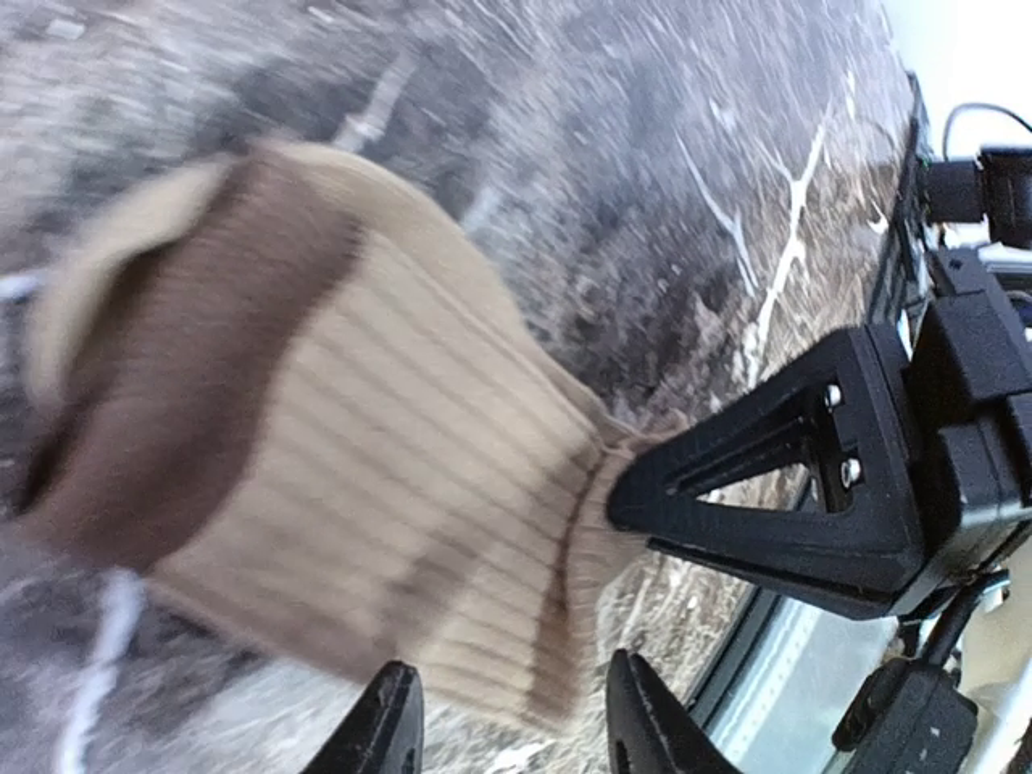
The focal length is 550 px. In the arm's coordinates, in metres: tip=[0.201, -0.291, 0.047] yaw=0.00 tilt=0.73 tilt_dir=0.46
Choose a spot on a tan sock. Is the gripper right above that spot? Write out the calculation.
Tan sock: at (310, 420)
Spot straight below the gripper: (433, 622)
Offset right in the picture ≈ -0.025 m
Offset up in the picture ≈ 0.049 m
Picture right, in the arm's axes = (cos(yaw), sin(yaw)) = (cos(0.00), sin(0.00)) = (1.000, 0.000)
Picture up, in the arm's axes = (-sin(yaw), cos(yaw)) = (0.000, 1.000)
Move = offset right × picture right + offset up × picture up = -0.025 × (1.000, 0.000) + 0.049 × (0.000, 1.000) = (-0.025, 0.049) m
Target = tip + move = (0.201, -0.291) + (-0.025, 0.049) = (0.176, -0.242) m
Length of the move = √((-0.025)² + 0.049²) = 0.055 m
Lined up (within 0.02 m)? 0.055 ≥ 0.02, so no
